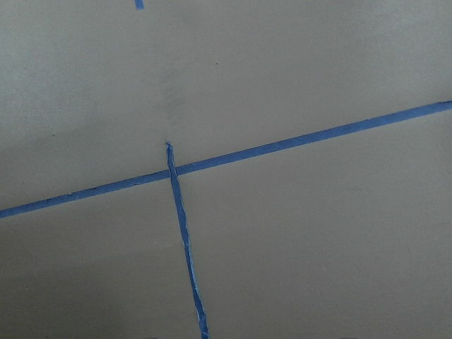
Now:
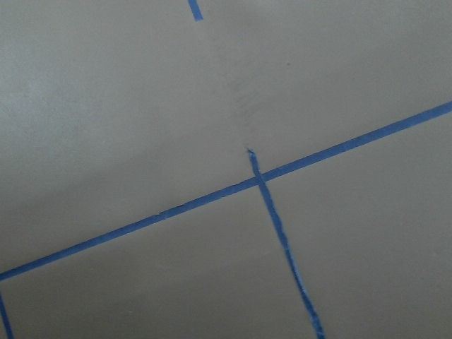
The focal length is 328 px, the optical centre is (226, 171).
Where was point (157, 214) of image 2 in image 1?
[69, 193]
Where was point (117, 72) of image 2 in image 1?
[55, 48]
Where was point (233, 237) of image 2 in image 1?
[138, 226]
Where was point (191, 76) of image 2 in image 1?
[124, 62]
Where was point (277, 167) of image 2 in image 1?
[191, 163]
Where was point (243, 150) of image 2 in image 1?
[161, 142]
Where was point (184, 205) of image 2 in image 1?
[97, 188]
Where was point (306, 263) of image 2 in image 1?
[203, 261]
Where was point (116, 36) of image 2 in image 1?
[60, 13]
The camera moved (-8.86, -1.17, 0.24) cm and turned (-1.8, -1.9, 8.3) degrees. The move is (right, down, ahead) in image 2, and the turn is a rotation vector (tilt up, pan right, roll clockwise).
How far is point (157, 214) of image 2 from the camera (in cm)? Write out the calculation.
Same point in image 1: (69, 193)
Lens distortion: small
With the camera's turn undone = (69, 193) rotated by (1.8, 1.9, -8.3) degrees = (86, 204)
Parallax in x = 86 - 157 = -71 px
Pixels from centre = 86 - 226 = -140 px
Depth = (focal length * move right - pixels from centre * move ahead) / parallax = (328 * (-8.86) - (-140) * 0.24) / (-71) = (-2906.08 - (-33.6)) / (-71) = -2872.48 / (-71) = 40.5 cm
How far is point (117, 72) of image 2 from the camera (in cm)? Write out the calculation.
Same point in image 1: (55, 48)
Lens distortion: small
With the camera's turn undone = (55, 48) rotated by (1.8, 1.9, -8.3) degrees = (50, 64)
Parallax in x = 50 - 117 = -67 px
Pixels from centre = 50 - 226 = -176 px
Depth = (focal length * move right - pixels from centre * move ahead) / parallax = (328 * (-8.86) - (-176) * 0.24) / (-67) = (-2906.08 - (-42.24)) / (-67) = -2863.84 / (-67) = 42.7 cm
